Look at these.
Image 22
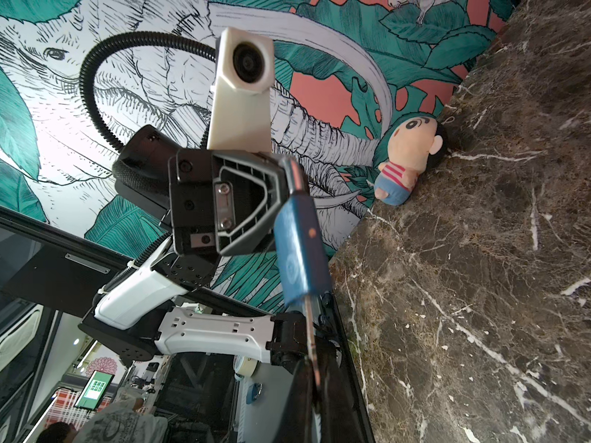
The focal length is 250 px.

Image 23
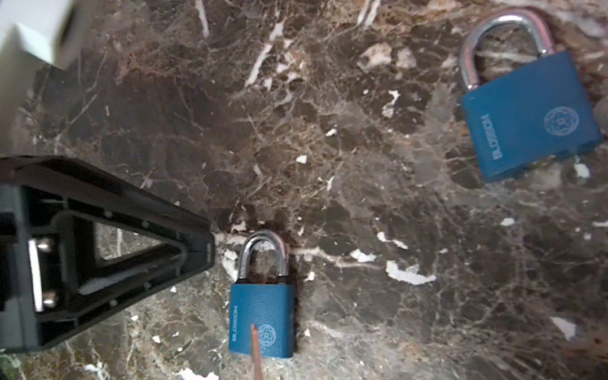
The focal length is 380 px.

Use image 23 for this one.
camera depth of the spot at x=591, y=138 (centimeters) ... 14.6
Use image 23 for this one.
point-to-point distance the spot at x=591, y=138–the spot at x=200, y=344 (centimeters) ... 20.3
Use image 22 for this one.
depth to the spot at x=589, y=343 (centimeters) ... 20.2
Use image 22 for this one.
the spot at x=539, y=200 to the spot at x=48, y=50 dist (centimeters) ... 85.1
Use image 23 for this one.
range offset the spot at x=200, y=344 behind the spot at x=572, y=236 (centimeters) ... 6.3
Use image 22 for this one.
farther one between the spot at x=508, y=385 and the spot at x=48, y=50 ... spot at x=48, y=50
